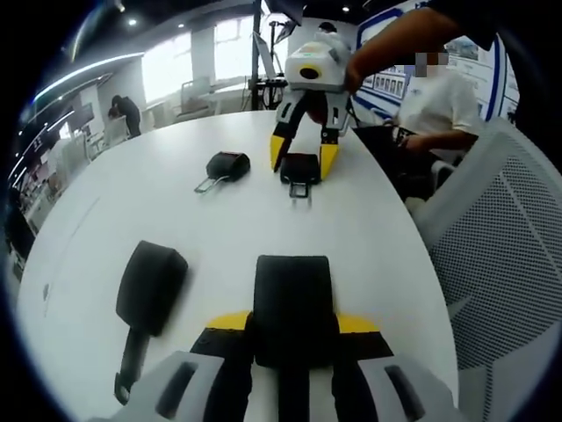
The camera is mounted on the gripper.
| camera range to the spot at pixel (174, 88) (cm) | 295.7 |
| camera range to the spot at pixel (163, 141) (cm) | 40.1 |
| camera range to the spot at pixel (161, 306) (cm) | 11.2 |
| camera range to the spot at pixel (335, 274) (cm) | 15.0 |
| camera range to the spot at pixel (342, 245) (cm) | 17.1 |
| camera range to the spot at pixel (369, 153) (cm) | 31.6 |
